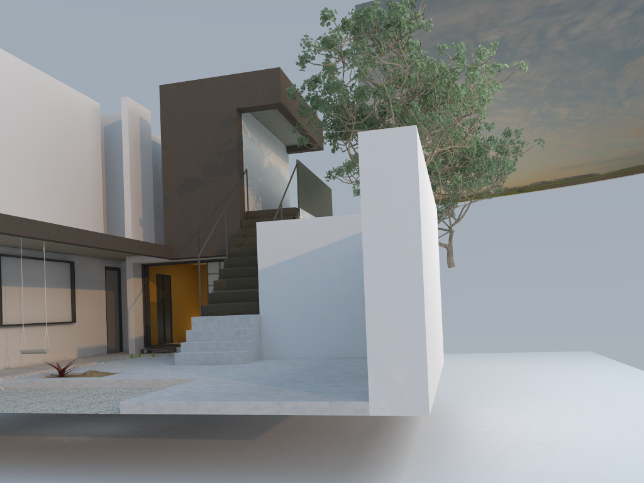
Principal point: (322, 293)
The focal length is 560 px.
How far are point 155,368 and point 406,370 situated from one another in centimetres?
490

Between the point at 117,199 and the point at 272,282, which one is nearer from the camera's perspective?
the point at 272,282

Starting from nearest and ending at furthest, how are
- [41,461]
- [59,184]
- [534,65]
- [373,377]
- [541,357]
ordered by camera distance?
1. [373,377]
2. [41,461]
3. [59,184]
4. [541,357]
5. [534,65]

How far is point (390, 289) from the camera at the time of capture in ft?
14.9

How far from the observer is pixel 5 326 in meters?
9.91

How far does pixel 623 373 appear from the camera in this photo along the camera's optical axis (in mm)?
11137

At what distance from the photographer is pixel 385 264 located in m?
4.56

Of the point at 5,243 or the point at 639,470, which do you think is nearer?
the point at 639,470

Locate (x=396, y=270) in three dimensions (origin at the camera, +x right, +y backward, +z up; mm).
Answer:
(610, -4541, 190)

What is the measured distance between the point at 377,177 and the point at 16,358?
845 centimetres

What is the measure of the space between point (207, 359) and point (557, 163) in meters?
16.2

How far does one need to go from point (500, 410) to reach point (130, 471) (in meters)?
5.01

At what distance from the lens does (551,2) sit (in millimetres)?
19870

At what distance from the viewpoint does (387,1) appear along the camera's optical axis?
8490 millimetres

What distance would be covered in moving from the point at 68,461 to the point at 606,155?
744 inches

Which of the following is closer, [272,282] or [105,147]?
[272,282]

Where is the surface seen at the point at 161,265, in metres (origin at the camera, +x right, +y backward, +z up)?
(-3.67, -12.74, 0.66)

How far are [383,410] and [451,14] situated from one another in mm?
21603

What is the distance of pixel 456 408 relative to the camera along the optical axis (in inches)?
320

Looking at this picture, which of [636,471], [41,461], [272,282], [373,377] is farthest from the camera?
[272,282]

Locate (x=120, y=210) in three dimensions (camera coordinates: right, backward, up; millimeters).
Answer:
(-4880, -13444, 2025)

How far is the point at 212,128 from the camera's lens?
11.7m

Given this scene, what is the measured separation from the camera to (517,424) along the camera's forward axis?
6.92 m
